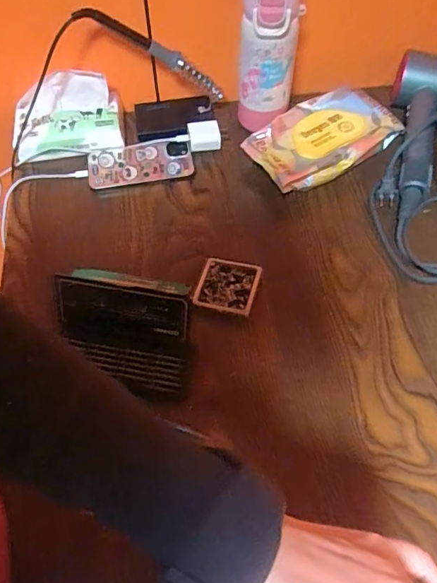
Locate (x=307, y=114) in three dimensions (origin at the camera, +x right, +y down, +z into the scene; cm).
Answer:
(11.3, -22.5, 59.8)

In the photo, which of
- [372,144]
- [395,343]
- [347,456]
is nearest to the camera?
[347,456]

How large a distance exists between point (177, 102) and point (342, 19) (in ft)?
0.856

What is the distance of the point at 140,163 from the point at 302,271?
0.252 metres

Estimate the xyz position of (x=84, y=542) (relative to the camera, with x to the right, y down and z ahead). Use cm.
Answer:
(-6.9, 12.9, 24.5)

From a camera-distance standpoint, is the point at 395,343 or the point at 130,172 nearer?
the point at 395,343

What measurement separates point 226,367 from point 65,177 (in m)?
0.337

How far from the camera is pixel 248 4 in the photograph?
477mm

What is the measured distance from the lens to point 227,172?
60.2 centimetres

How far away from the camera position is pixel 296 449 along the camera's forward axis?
1.482ft

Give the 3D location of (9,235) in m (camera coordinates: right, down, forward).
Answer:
(-0.268, -0.072, 0.597)

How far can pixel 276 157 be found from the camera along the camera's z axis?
1.862 feet

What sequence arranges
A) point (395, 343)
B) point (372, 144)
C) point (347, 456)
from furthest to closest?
point (372, 144)
point (395, 343)
point (347, 456)

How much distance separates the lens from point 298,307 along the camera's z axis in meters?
0.516

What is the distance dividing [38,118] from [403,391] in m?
0.555

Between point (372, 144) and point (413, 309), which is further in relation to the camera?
point (372, 144)

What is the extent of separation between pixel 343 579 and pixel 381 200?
1.526 ft

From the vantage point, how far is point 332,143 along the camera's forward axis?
0.580 m

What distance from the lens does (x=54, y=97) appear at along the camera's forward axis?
591 millimetres

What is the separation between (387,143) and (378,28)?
203 millimetres

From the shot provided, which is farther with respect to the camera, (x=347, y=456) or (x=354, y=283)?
(x=354, y=283)

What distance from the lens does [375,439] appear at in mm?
461

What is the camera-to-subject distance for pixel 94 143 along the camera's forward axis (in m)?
0.613
